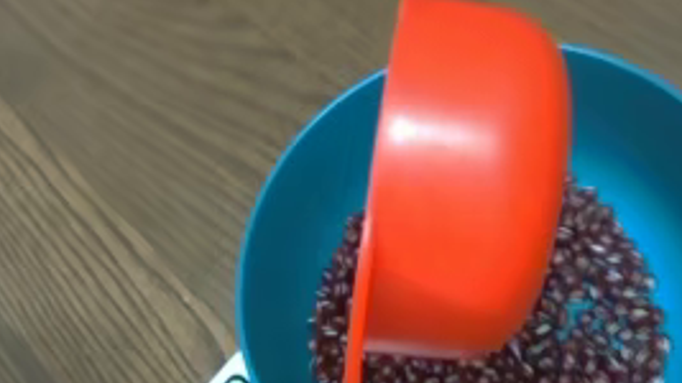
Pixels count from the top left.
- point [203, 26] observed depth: 45.9 cm
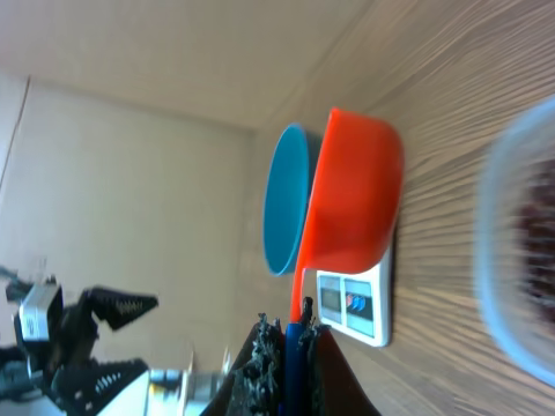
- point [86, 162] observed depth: 105.7 cm
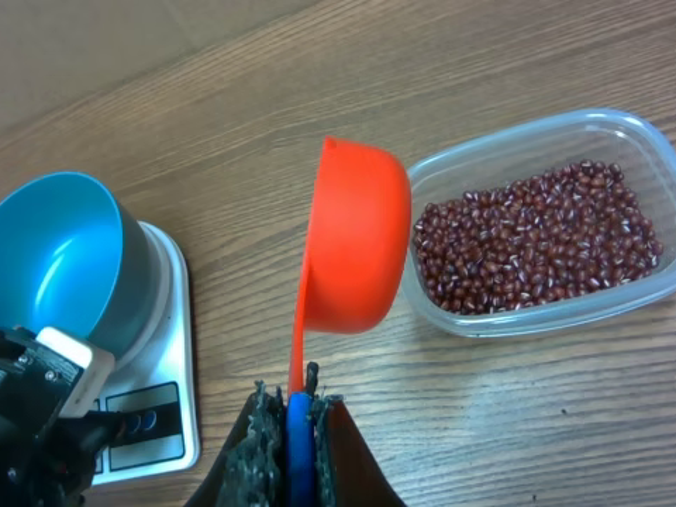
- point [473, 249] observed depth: 29.2 cm
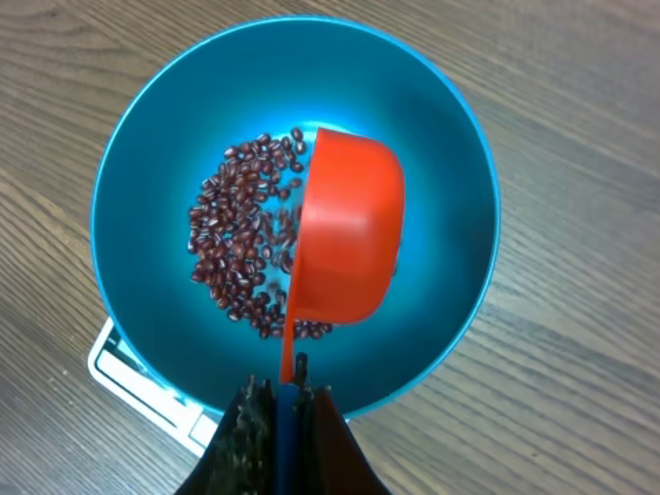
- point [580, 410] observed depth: 26.1 cm
